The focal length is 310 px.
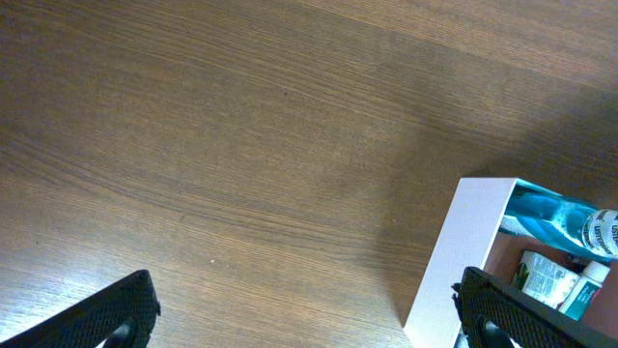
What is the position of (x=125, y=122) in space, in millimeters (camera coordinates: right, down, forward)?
(-209, -59, 352)

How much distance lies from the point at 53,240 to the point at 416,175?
417 millimetres

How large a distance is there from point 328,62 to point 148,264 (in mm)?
308

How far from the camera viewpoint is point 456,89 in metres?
0.37

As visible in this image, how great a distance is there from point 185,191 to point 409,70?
0.29 meters

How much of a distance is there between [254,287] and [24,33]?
38.5 centimetres

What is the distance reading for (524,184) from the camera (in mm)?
275

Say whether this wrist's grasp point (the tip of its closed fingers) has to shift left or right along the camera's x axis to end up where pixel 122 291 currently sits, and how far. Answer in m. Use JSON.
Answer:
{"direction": "left", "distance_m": 0.047}

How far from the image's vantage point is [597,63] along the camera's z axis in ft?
1.24

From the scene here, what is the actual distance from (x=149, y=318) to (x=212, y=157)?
0.911 ft

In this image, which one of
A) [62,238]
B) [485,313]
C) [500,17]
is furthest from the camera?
[500,17]

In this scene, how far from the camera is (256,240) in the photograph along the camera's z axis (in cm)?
35.5

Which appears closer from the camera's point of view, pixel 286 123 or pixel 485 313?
pixel 485 313

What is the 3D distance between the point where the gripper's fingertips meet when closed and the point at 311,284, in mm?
277

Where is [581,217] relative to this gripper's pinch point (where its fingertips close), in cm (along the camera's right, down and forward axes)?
(19.5, -0.3, 12.7)

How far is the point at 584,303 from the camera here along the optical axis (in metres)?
0.34

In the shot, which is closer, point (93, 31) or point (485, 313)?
point (485, 313)

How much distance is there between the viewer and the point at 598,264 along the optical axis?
13.24 inches

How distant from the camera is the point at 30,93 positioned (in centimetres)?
34.8

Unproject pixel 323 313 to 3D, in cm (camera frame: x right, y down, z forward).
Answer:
(1.5, 15.9, 35.7)

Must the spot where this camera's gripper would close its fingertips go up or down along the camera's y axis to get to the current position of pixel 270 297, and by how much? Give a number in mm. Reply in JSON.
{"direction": "down", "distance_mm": 105}

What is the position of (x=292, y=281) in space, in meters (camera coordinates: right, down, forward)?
(-0.020, 0.122, 0.356)

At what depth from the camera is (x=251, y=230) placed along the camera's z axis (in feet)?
1.17

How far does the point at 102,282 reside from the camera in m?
0.35

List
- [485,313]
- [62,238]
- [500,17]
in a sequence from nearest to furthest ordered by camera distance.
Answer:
[485,313] → [62,238] → [500,17]

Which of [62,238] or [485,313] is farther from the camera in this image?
[62,238]

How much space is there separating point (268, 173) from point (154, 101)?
0.15 metres
